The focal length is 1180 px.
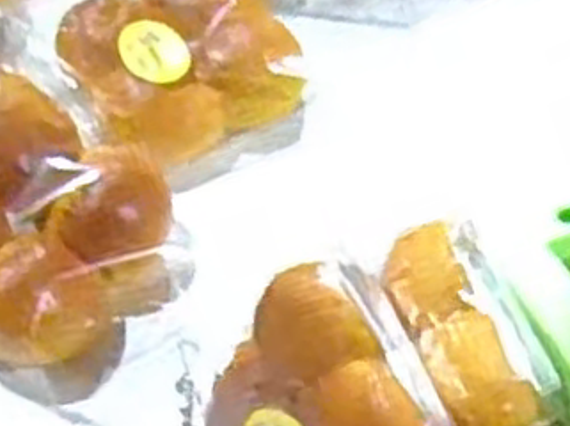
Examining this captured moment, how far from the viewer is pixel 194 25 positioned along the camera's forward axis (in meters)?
0.57

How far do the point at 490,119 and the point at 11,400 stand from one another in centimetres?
27.5

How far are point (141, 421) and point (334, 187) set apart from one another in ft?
0.50

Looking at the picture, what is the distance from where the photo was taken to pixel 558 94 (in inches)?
24.03

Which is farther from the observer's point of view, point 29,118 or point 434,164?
point 434,164

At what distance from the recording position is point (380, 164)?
0.58 meters

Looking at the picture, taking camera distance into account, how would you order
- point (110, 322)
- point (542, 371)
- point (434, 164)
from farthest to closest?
point (434, 164), point (110, 322), point (542, 371)

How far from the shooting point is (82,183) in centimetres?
50.8

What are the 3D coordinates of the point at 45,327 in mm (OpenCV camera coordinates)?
(-98, 47, 481)

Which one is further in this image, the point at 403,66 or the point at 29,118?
the point at 403,66

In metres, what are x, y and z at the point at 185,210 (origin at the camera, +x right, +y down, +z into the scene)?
(-0.045, -0.001, 0.536)

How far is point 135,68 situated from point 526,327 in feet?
0.78

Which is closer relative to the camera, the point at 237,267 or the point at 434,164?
the point at 237,267

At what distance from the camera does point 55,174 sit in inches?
19.91

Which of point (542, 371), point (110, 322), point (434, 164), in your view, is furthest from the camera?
point (434, 164)

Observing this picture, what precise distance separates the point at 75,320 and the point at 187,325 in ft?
0.16

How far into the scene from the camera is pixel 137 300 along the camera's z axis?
508 mm

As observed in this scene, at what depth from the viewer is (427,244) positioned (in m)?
0.42

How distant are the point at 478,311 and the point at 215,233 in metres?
0.17

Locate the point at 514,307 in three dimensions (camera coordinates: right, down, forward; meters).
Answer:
(0.079, 0.033, 0.407)

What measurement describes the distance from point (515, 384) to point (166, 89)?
0.24m

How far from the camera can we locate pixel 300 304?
1.371 feet

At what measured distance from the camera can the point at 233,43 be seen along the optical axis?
0.56m
